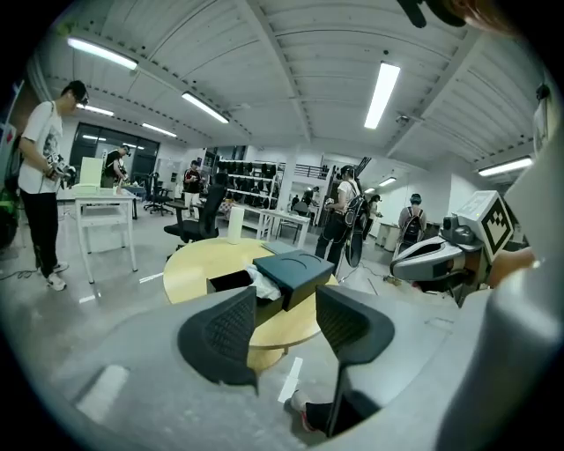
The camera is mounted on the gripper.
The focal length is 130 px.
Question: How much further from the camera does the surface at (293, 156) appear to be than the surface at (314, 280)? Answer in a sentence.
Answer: Behind the surface at (314, 280), at a greater camera distance, sits the surface at (293, 156), by 3.15 metres.

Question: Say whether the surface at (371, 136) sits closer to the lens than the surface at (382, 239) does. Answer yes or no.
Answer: yes

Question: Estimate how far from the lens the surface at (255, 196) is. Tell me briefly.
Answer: The surface at (255, 196) sits 3.36 metres from the camera.

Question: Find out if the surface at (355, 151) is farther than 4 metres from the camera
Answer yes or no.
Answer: no

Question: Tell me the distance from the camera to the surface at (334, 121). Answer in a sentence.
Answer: From the lens, the surface at (334, 121) is about 2.32 metres away.

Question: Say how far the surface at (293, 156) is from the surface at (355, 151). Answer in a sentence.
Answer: Taking depth into account, the surface at (293, 156) and the surface at (355, 151) are 1.65 metres apart.

